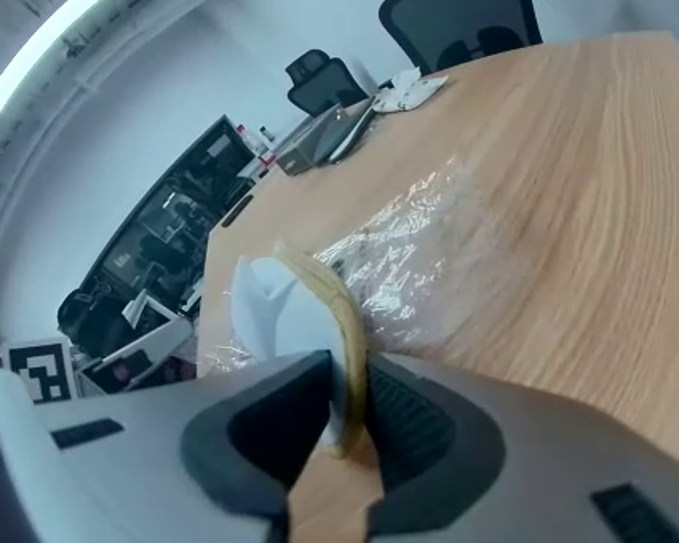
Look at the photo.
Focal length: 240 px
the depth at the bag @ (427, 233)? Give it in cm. About 20.7 centimeters
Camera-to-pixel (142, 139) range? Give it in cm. About 194.9 centimeters
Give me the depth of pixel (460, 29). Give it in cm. About 50.6 centimeters
